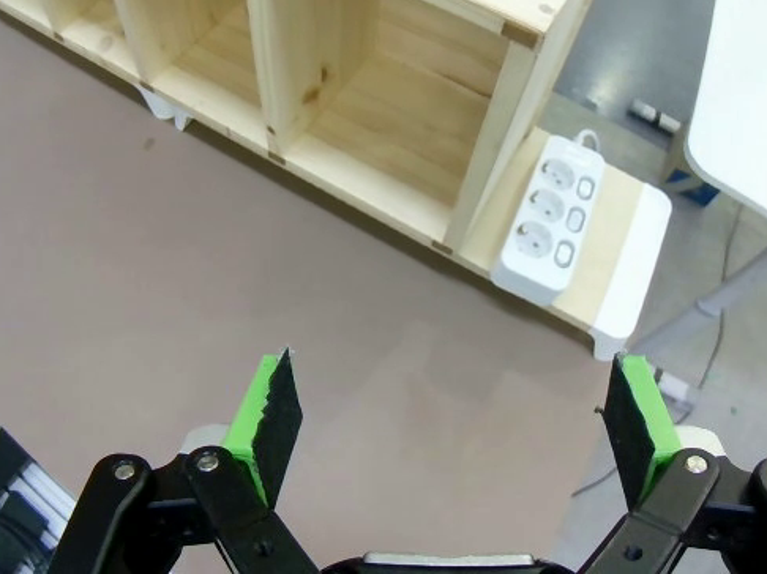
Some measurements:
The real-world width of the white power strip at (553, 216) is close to 69 millimeters.
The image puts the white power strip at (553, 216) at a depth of 543 millimeters.
